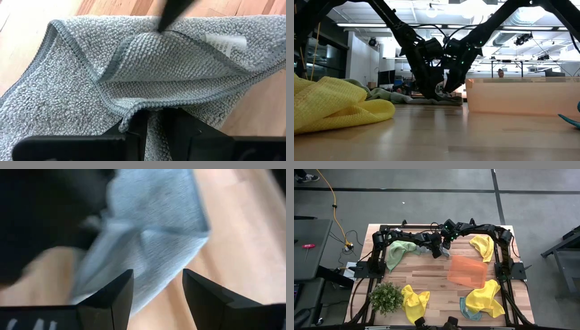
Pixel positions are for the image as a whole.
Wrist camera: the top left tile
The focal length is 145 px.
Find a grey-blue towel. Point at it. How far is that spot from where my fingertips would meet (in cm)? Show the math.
Where the fingertips would meet: at (157, 107), depth: about 11.0 cm
Grey-blue towel: at (67, 89), depth: about 10.4 cm
Forward = object depth - fingertip depth = 10.4 - 11.0 = -0.6 cm
Right of the fingertips: about -6.6 cm
Down from the fingertips: about -1.4 cm
Distance = sqrt(forward^2 + right^2 + down^2) = sqrt((-0.6)^2 + (-6.6)^2 + (-1.4)^2) = 6.8 cm
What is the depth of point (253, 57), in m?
0.100
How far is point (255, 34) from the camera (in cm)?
10.4
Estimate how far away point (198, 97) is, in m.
0.100
